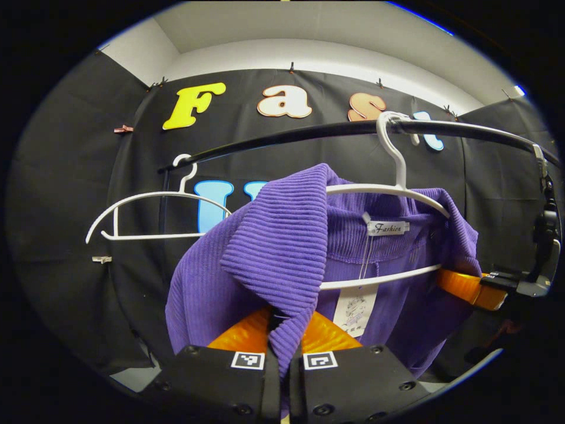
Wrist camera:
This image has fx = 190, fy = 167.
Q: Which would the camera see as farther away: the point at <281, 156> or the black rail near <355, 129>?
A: point at <281, 156>
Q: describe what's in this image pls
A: A gripper with orange fingers is at a purple ribbed garment on a white hanger, with an empty hanger on the same black rail and colourful letters on a black curtain behind.
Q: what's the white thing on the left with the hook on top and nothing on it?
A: an empty clothes hanger
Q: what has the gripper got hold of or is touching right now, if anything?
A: the purple ribbed garment
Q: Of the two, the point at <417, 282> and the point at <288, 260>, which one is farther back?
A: point at <417, 282>
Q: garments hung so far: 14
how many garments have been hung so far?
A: 14 garments
